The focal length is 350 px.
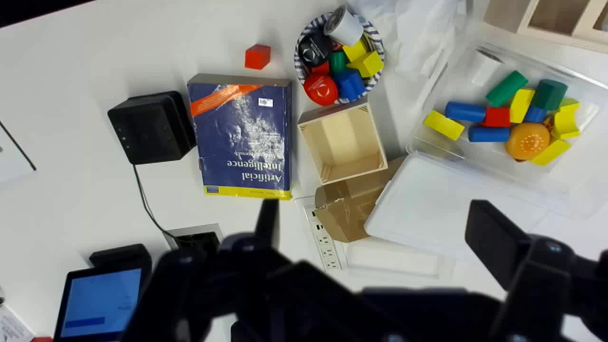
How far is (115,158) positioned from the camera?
75.8 centimetres

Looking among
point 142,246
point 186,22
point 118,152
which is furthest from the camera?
point 142,246

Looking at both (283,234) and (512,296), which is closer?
(512,296)

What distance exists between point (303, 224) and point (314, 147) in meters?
0.203

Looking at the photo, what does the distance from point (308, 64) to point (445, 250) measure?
43.7cm

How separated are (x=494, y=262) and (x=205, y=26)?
1.988 feet

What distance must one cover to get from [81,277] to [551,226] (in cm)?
107.7

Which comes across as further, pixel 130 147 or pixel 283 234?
pixel 283 234

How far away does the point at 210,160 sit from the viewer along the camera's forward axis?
683 millimetres

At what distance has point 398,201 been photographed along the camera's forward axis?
0.630 m

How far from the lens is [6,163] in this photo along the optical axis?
0.785 metres

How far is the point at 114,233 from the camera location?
2.833 feet

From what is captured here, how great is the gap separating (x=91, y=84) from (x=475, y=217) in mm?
749

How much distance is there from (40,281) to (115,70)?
0.710m

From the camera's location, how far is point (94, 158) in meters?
0.764

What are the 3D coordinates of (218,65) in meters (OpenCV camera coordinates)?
(-0.160, -0.194, 0.638)

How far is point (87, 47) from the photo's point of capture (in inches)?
25.49

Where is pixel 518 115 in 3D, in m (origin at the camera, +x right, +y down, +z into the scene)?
(0.363, -0.097, 0.598)

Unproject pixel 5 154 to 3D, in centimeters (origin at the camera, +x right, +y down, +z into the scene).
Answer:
(-66.5, -3.9, 77.2)

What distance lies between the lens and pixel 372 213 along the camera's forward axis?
65.2 cm

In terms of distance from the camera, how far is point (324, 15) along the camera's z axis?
0.547 m

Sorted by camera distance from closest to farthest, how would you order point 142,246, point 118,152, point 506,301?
point 506,301
point 118,152
point 142,246
